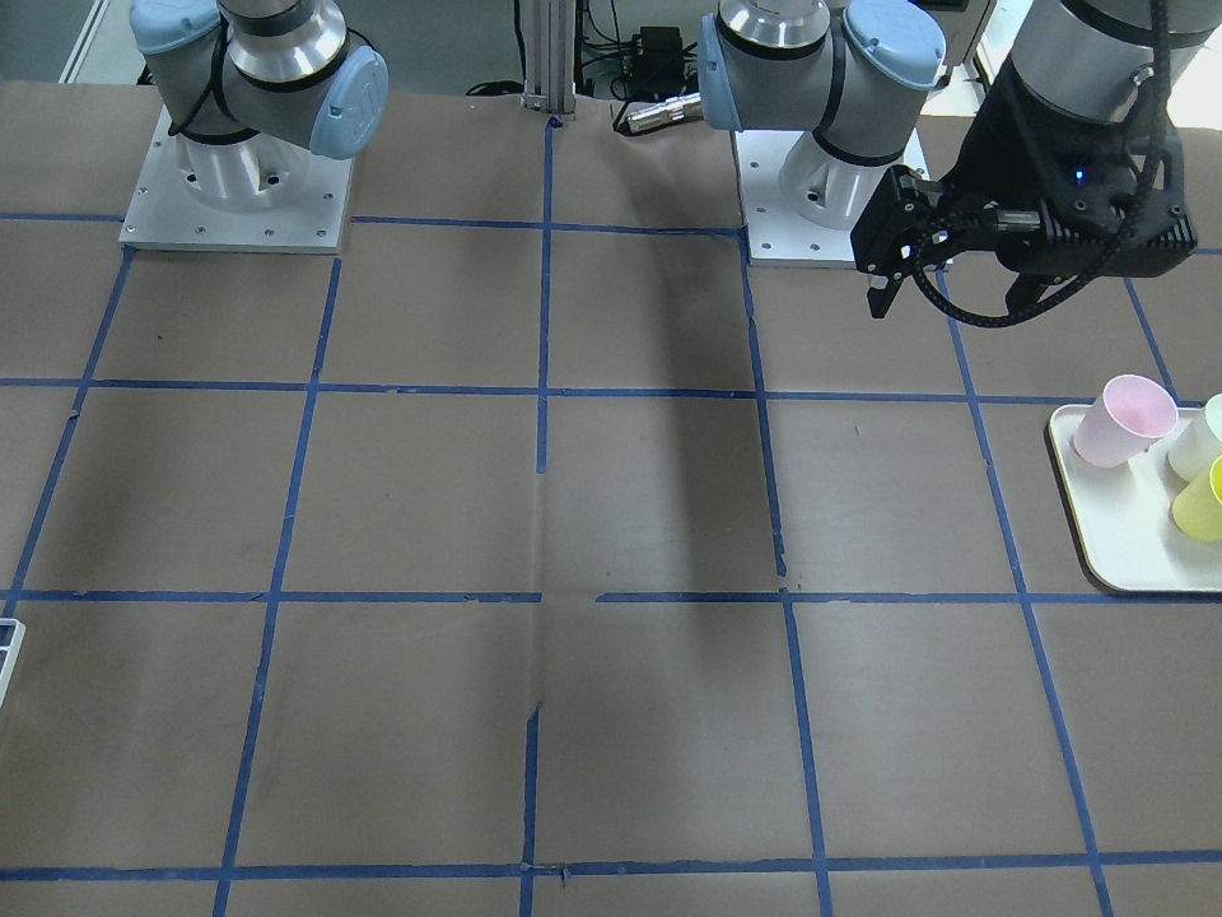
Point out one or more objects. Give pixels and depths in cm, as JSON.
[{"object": "pink plastic cup", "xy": [1130, 412], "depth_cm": 94.0}, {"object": "cream plastic tray", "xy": [1127, 535], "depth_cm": 91.1}]
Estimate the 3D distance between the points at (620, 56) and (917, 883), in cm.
204.1
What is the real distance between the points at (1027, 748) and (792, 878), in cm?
25.0
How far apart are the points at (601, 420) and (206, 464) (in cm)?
40.8
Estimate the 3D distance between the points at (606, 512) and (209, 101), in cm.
59.5
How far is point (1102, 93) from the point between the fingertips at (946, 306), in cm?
18.8
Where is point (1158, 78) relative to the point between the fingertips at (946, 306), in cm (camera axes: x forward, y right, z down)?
-19.2, 1.8, -6.3
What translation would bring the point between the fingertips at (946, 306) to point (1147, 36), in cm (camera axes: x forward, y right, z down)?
-20.2, 0.7, -7.5
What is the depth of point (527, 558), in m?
0.870
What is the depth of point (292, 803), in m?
0.748
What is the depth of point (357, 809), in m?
0.749
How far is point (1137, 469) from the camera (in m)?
0.950
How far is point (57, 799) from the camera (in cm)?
74.4
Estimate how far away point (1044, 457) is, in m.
0.955
